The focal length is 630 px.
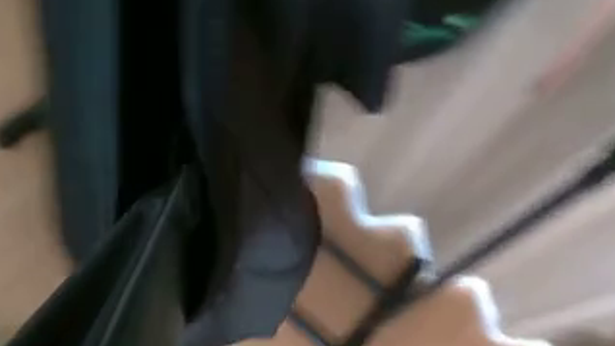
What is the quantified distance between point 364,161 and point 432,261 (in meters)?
0.263

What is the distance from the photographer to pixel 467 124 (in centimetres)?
101.3

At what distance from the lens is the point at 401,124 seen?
3.723 feet

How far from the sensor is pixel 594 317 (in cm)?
114.0

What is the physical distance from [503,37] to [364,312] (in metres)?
0.687

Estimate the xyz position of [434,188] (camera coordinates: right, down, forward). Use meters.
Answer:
(0.253, 0.031, 1.244)

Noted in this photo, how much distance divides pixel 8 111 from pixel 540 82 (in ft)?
3.313

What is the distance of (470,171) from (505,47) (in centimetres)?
36.2

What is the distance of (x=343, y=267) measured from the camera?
4.379 ft

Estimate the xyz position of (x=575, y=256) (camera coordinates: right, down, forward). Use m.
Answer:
(0.477, 0.147, 1.071)

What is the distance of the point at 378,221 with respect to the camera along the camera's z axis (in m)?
1.398

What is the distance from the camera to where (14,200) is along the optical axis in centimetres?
125.5

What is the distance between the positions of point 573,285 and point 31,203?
3.333 feet

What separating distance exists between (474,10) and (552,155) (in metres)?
0.297

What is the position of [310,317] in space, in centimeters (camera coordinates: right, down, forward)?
(0.8, 29.4, 127.3)

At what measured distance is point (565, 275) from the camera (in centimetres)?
110.5

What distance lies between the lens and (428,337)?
1312 mm

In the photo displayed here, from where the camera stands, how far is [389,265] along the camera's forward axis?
4.459 ft
